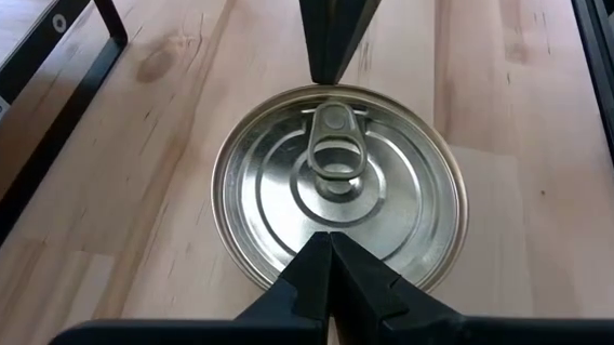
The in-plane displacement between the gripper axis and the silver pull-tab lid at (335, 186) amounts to 0.2 cm to the right and 1.6 cm up.
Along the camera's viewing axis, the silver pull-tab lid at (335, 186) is 11.8 cm out.
